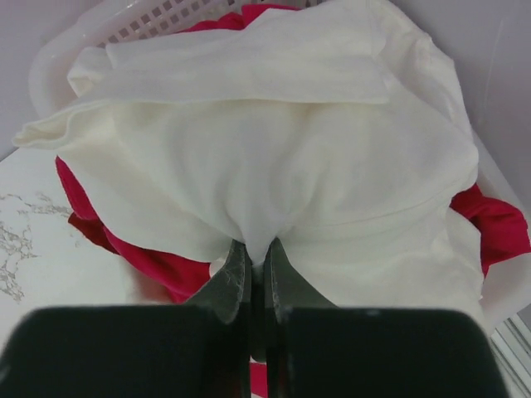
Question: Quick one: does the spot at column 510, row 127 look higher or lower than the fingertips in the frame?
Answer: higher

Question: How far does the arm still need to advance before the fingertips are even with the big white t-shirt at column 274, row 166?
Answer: 19 millimeters

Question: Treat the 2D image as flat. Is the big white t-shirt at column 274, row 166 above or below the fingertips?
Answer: above

